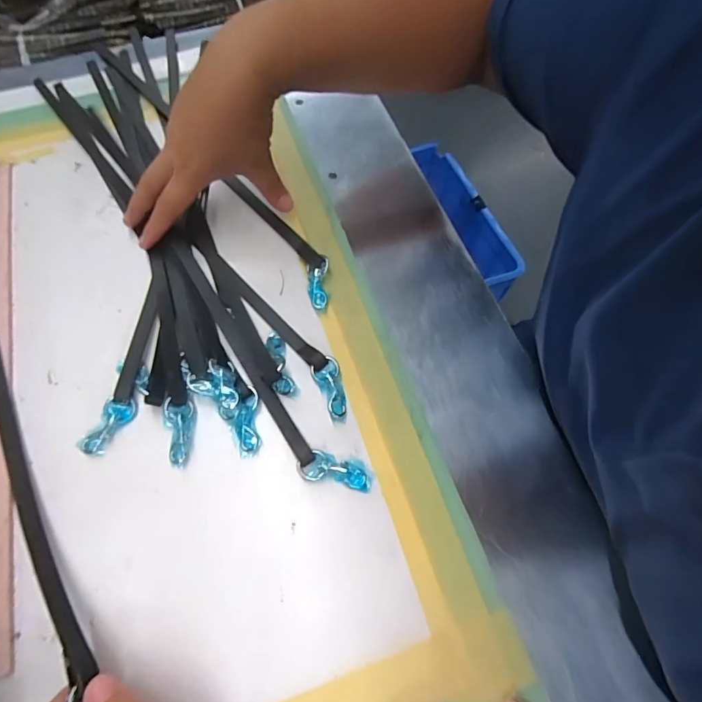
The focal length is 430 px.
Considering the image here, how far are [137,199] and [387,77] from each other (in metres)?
0.249

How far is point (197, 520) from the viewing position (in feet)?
0.998

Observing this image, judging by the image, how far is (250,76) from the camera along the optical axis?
0.321 m

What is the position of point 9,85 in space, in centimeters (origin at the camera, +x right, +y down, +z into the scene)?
(-41.7, -32.4, 49.4)

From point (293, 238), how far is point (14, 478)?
30.0 centimetres

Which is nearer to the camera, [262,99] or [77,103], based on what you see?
[262,99]

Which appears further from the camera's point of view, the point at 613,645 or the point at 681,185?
the point at 613,645

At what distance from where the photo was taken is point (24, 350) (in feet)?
1.139

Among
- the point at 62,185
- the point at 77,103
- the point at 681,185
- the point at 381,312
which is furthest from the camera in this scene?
the point at 77,103

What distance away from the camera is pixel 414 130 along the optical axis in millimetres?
1172

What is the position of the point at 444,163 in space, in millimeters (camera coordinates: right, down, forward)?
(243, -505, 1192)

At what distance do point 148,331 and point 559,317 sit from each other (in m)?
0.320

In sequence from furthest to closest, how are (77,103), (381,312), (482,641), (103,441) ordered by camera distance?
(77,103)
(381,312)
(103,441)
(482,641)

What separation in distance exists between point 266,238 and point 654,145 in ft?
0.968

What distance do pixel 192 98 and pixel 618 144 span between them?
29.1 cm

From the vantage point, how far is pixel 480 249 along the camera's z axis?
46.03 inches

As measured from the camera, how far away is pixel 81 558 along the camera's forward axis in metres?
0.284

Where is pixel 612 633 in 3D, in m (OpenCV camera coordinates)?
(0.169, 0.185, 0.298)

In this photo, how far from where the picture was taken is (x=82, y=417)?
32.7 cm

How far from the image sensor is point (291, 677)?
0.867 ft

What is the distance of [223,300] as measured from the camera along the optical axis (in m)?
0.370

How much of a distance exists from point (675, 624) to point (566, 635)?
67mm

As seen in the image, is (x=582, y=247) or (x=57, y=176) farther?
(x=57, y=176)
